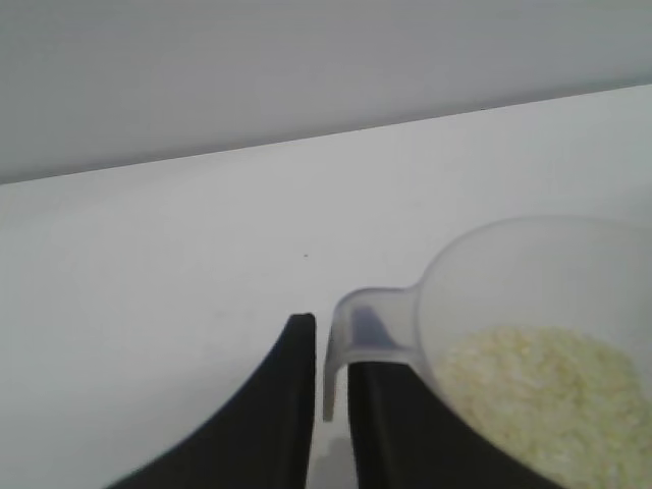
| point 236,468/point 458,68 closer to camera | Point 236,468. |
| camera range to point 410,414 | 3.1 in. |
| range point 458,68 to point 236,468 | 13.0 in. |
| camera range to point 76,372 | 7.7 in. |
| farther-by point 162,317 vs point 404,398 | 5.3 in. |
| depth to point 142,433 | 6.8 in. |
